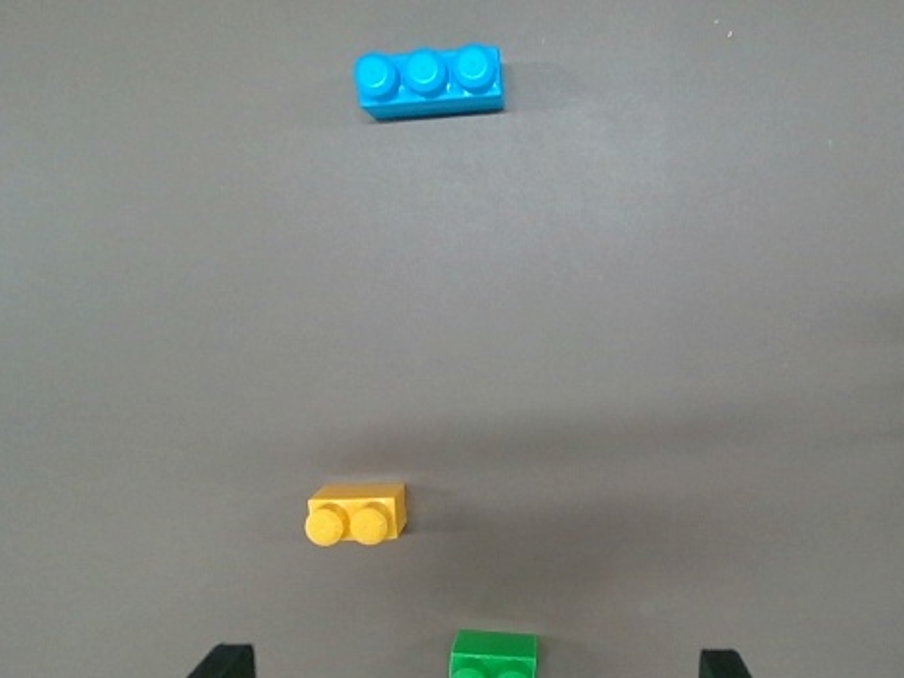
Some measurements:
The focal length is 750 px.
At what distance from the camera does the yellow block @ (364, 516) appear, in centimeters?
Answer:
Relative to the camera, the yellow block @ (364, 516) sits at a depth of 51.8 centimeters.
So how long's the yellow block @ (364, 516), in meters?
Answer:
End to end, the yellow block @ (364, 516) spans about 0.066 meters.
